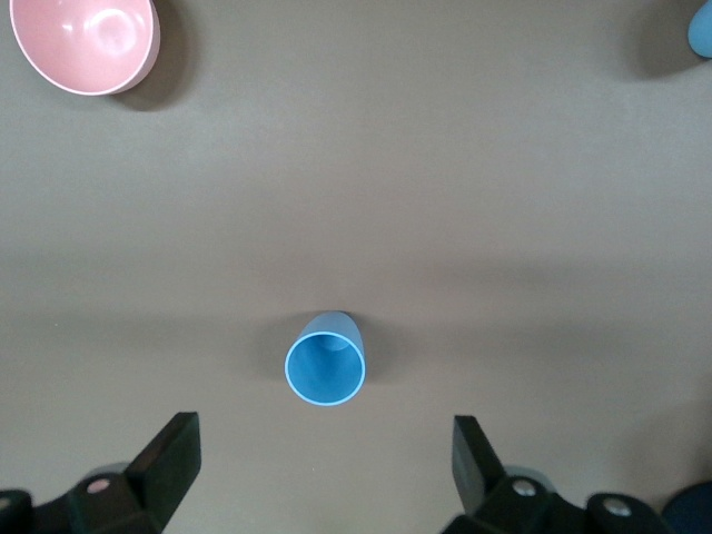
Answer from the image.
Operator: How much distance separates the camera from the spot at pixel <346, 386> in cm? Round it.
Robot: 44
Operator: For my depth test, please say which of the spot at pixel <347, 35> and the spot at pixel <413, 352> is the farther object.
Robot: spot at pixel <413, 352>
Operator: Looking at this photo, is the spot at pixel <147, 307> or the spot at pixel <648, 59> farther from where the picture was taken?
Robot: spot at pixel <147, 307>
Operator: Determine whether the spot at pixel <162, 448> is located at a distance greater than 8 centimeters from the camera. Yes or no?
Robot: yes
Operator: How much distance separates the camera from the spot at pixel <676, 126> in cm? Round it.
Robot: 46
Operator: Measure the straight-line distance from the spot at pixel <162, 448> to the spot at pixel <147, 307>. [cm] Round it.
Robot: 45
